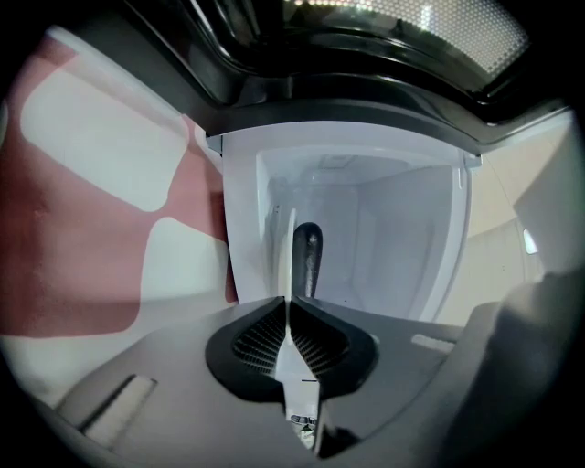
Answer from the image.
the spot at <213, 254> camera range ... 11.8 centimetres
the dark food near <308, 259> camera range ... 16.0 centimetres
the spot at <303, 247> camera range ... 15.8 centimetres
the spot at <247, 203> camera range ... 10.4 centimetres
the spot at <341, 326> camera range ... 6.1 centimetres
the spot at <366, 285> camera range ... 27.5 centimetres
